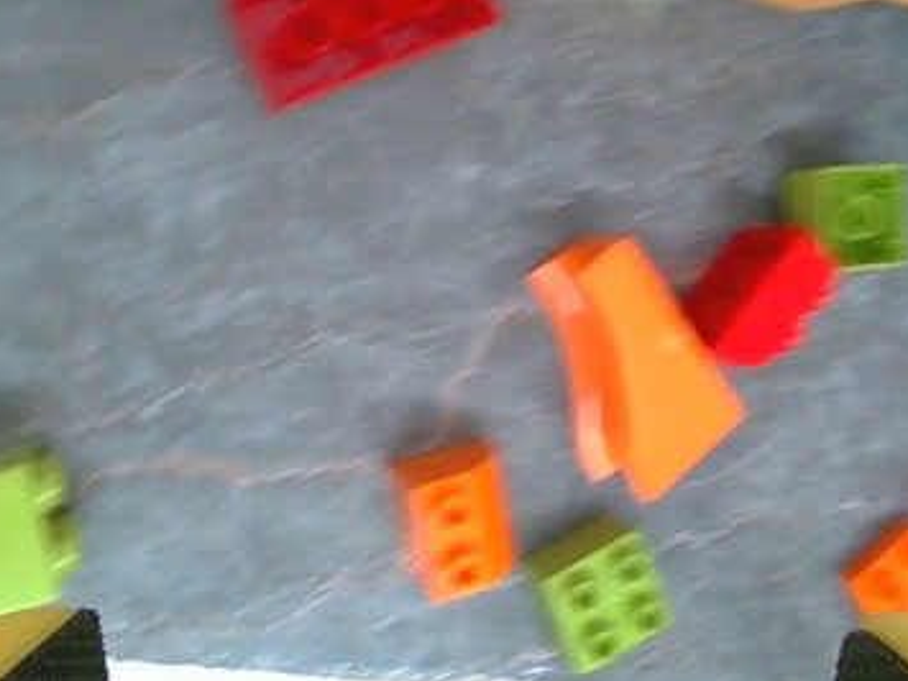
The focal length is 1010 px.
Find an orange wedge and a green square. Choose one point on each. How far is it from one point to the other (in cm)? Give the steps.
Orange wedge: pixel (638, 367), depth ≈ 27.2 cm
Green square: pixel (599, 590), depth ≈ 28.1 cm
Gap in the image plane ≈ 6.4 cm
Depth gap = 28.1 - 27.2 = 0.9 cm
Distance = √(gap in the image plane² + depth gap²) = √(6.4² + 0.9²) = 6.5 cm
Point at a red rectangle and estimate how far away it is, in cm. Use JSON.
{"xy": [361, 3], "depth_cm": 25.5}
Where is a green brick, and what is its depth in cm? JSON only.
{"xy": [3, 531], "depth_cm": 21.9}
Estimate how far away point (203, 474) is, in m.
0.264
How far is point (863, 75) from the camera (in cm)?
33.4
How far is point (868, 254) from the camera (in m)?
0.313
